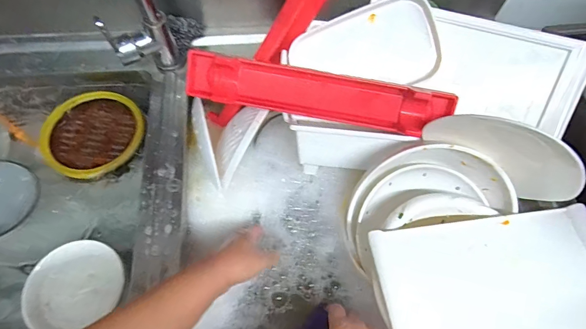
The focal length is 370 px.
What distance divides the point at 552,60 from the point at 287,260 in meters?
0.483

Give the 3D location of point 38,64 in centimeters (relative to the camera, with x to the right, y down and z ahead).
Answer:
(-44.8, -17.5, 65.4)

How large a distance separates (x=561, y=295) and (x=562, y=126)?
23.8cm

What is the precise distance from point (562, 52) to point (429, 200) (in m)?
0.277

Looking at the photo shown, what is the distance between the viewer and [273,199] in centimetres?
60.8

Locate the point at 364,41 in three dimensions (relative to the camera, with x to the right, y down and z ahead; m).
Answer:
(0.112, -0.194, 0.584)

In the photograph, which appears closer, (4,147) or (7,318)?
(7,318)

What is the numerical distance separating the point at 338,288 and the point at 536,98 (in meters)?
0.406

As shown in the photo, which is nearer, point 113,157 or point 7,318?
point 7,318

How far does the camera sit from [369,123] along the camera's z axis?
56.7 centimetres

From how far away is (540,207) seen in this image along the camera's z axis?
551 millimetres

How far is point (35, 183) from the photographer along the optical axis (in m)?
0.590

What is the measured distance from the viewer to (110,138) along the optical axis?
0.641 meters

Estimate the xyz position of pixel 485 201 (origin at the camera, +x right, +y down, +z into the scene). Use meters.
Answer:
(0.297, 0.057, 0.573)

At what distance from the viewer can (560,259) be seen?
0.509 metres

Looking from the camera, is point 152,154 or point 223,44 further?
point 223,44

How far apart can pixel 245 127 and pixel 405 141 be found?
245 mm

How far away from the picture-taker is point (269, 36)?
57.0 cm

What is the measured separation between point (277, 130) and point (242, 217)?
167 mm

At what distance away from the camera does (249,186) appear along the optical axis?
1.994 feet

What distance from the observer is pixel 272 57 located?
0.584 meters

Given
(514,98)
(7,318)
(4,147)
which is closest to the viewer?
(7,318)

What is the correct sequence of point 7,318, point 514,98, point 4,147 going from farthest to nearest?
1. point 4,147
2. point 514,98
3. point 7,318
